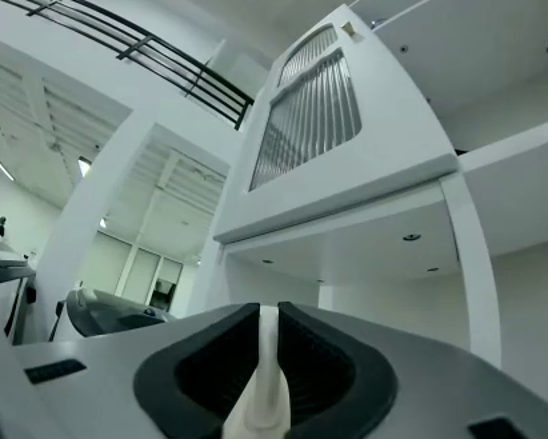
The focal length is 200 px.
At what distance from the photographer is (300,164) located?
0.712ft

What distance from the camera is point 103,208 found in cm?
107.0

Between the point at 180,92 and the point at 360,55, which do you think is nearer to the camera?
the point at 360,55

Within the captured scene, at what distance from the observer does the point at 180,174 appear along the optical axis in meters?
2.230

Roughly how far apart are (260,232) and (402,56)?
0.389 meters

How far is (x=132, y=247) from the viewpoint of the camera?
478.1 centimetres

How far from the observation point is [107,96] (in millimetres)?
1170

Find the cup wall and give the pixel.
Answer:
(266, 386)

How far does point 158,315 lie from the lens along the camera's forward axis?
60.8cm

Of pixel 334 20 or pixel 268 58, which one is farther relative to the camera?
pixel 268 58

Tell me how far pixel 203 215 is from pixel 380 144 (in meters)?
3.146

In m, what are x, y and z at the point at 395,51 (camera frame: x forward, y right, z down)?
(0.255, 0.216, -0.290)

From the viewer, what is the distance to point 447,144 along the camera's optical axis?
0.329ft

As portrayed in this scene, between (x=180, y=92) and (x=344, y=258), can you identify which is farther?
(x=180, y=92)

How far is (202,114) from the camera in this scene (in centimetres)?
166.3

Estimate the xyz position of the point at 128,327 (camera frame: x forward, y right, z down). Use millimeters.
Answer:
(508, -445, 343)

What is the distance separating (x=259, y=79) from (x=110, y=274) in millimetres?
5857

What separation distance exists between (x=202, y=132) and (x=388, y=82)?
177.0cm
